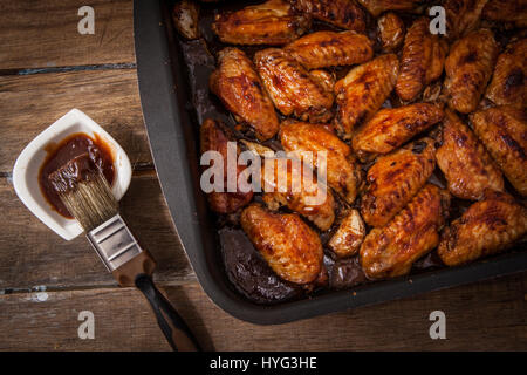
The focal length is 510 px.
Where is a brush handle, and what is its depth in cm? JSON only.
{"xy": [168, 316], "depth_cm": 37.8}
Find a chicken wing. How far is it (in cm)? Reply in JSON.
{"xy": [405, 236], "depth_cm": 38.4}
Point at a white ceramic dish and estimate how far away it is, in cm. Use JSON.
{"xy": [39, 157], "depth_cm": 38.4}
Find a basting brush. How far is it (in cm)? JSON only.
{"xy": [115, 240], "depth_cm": 37.6}
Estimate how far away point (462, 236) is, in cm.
38.7
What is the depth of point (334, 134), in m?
0.413
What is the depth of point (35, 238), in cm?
43.1
